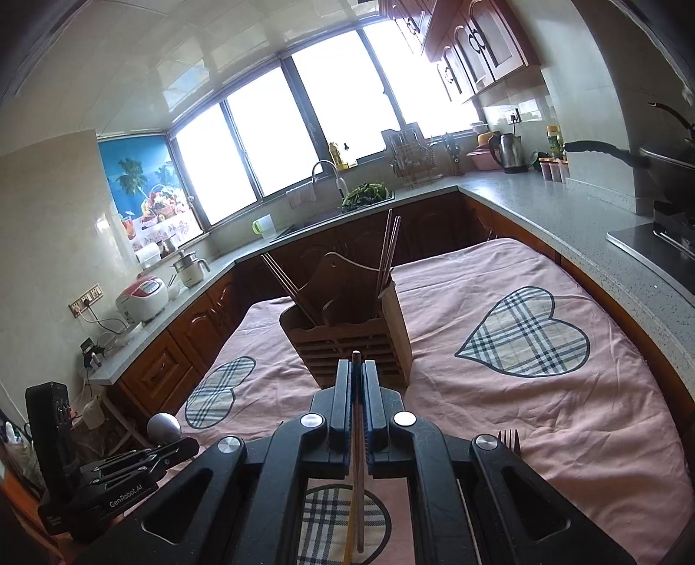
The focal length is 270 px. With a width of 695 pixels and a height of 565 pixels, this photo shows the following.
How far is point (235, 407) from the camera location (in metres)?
0.411

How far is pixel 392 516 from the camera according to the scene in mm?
193

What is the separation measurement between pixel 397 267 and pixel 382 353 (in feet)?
1.285

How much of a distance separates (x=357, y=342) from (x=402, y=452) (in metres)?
0.259

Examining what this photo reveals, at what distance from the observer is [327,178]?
1.794m

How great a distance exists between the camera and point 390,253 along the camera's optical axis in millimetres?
319

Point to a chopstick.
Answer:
(357, 456)

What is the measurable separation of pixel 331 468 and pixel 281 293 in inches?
66.29

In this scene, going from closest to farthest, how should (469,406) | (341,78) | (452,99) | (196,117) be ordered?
(469,406) < (452,99) < (341,78) < (196,117)

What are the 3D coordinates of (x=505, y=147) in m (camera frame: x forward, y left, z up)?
(1.090, -0.813, 0.801)

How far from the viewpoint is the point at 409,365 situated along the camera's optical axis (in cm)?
36.9

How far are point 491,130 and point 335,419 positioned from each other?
7.256 feet

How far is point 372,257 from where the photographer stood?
1.500m

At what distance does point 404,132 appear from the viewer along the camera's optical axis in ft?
4.811

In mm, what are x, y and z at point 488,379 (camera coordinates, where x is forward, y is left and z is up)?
(294, -169, -102)

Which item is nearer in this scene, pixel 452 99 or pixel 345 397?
pixel 345 397

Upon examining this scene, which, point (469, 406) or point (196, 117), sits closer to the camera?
point (469, 406)

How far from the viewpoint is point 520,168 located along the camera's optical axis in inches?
43.19
